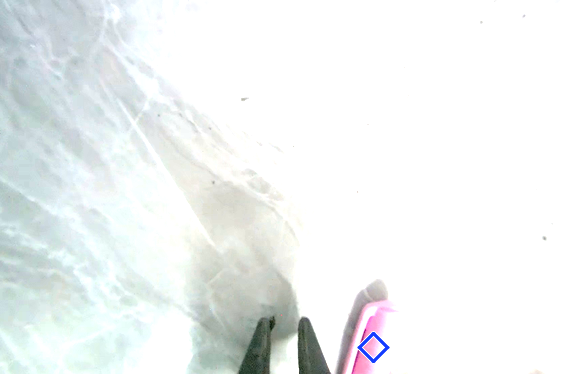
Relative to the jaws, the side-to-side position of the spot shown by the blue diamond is 1.4 in to the right.
